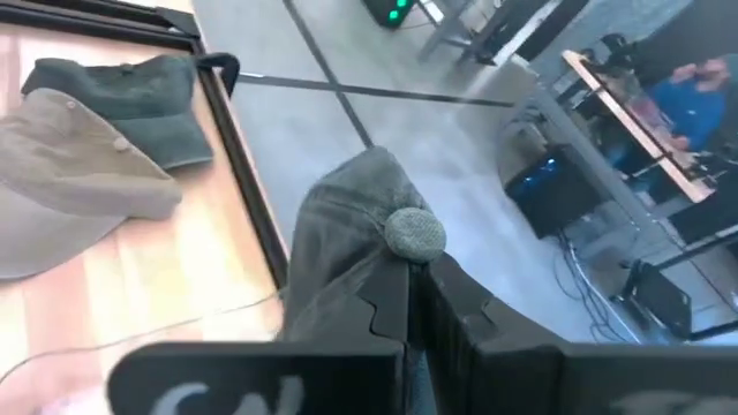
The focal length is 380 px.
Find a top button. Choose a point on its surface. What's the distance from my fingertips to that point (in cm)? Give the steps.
Where the fingertips would meet: pixel (405, 272), depth ≈ 10.9 cm
Top button: pixel (413, 231), depth ≈ 9.9 cm
Ahead = object depth - fingertip depth = 9.9 - 10.9 = -1.0 cm
Right of the fingertips ≈ 0.1 cm
Down from the fingertips ≈ -1.3 cm
Total distance = √(ahead² + right² + down²) = √((-1.0)² + 0.1² + (-1.3)²) = 1.6 cm
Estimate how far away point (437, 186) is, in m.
2.36
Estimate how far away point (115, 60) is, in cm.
56.1
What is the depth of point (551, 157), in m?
2.60
